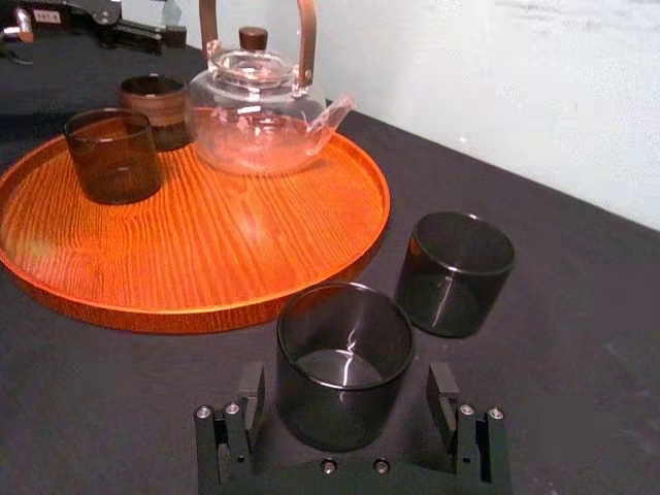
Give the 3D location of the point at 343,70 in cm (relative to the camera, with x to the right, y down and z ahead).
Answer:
(1.7, -26.6, 58.7)

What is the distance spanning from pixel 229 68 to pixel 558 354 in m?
0.35

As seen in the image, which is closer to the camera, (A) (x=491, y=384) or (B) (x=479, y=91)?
(A) (x=491, y=384)

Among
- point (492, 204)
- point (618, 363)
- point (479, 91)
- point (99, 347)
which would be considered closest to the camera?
point (99, 347)

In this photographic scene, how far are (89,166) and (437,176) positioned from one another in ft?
1.11

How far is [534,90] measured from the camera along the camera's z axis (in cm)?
43.9

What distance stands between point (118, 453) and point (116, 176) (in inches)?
8.67

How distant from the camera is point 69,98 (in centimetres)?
52.2

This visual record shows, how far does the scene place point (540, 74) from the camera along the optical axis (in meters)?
0.43

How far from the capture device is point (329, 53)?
0.59 meters

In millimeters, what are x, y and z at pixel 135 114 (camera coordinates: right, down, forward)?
(-174, -123, 356)

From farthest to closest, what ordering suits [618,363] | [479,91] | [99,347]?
[479,91] > [618,363] > [99,347]

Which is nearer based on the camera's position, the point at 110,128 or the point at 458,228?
the point at 458,228

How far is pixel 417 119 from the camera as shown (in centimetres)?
54.7

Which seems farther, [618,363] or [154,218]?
[154,218]

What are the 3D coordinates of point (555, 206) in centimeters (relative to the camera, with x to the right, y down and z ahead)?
(23.4, -4.9, 42.3)

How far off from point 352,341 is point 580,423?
137 mm

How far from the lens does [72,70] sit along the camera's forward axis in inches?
23.89

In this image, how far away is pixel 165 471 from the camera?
18.9 cm

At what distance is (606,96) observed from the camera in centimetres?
40.0

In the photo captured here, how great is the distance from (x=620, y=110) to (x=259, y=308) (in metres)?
0.40

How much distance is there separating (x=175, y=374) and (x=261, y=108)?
0.24 metres

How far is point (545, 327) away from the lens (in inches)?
11.29
